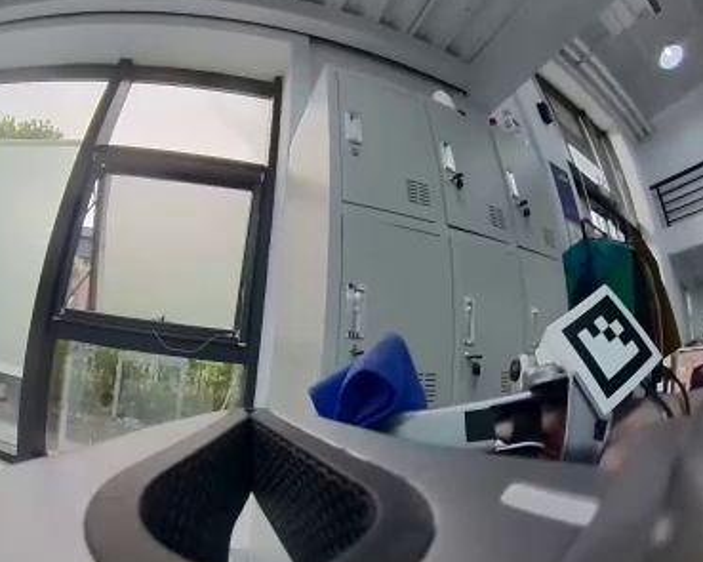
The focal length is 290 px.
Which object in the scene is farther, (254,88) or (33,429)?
(254,88)

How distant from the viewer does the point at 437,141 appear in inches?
32.75

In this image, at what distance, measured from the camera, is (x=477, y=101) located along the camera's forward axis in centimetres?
176.7

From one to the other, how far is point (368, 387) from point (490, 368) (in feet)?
2.150

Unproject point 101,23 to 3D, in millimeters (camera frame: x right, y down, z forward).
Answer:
(-1156, -1391, 794)

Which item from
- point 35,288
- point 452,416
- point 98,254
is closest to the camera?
point 452,416

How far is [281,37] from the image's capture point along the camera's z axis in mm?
1251

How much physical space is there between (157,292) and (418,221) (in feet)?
3.887

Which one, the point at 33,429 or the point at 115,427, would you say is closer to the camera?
the point at 33,429

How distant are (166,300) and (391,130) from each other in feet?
3.912

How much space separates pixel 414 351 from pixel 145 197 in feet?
4.526

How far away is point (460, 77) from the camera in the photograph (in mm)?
1758

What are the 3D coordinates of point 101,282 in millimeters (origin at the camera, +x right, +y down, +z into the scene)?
(-1178, 15, 1035)

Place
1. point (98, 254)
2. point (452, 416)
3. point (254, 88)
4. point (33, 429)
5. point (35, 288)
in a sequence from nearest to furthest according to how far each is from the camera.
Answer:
point (452, 416) → point (33, 429) → point (35, 288) → point (98, 254) → point (254, 88)

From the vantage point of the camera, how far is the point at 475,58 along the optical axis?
1739 millimetres

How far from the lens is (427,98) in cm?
87.8

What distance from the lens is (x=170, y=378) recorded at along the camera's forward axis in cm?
107.1

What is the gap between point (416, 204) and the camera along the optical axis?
722 millimetres

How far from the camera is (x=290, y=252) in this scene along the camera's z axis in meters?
0.869

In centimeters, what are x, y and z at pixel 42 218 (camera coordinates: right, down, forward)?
(-139.3, -30.4, 81.1)

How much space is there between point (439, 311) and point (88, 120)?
6.071ft

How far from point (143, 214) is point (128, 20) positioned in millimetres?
1102

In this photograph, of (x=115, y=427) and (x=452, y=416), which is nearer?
(x=452, y=416)
